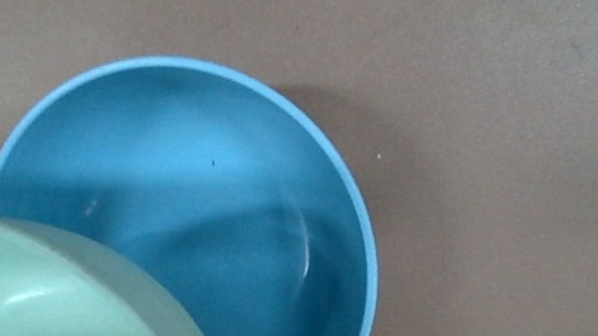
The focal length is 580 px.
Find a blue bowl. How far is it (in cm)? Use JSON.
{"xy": [193, 249], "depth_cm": 22.6}
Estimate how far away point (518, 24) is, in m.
0.196
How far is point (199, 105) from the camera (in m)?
0.205
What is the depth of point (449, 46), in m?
0.202
